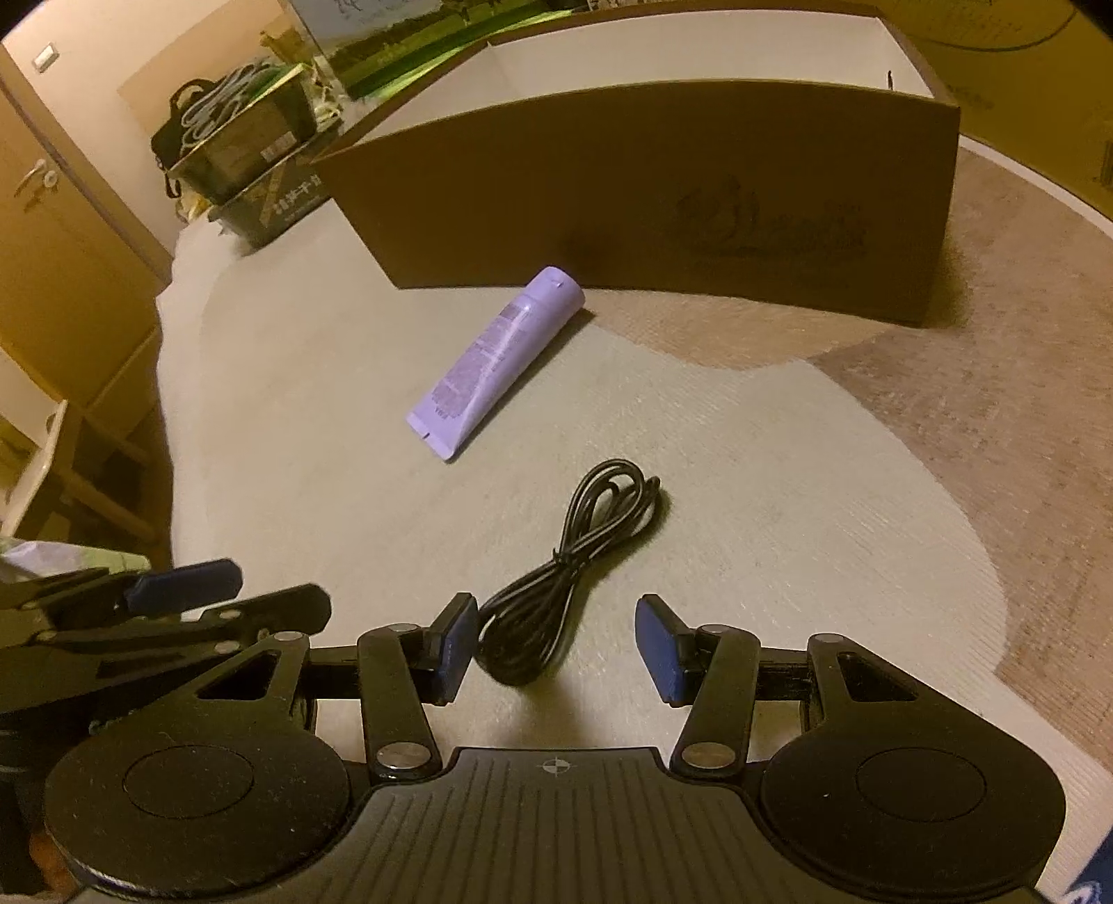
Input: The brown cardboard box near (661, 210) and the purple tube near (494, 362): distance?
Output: It comes to 0.108 meters.
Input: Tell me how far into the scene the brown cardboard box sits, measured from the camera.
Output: 0.212 meters or so.
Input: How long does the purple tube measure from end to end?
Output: It comes to about 0.110 meters.
